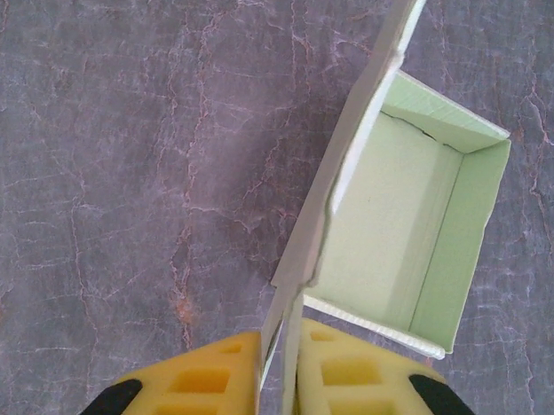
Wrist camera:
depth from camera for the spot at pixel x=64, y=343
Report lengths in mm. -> 189 mm.
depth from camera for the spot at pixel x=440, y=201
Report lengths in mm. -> 255 mm.
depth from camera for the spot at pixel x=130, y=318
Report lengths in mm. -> 199 mm.
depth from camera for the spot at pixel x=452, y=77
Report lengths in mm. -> 273 mm.
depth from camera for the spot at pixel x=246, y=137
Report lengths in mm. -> 228 mm.
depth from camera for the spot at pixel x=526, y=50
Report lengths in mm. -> 294 mm.
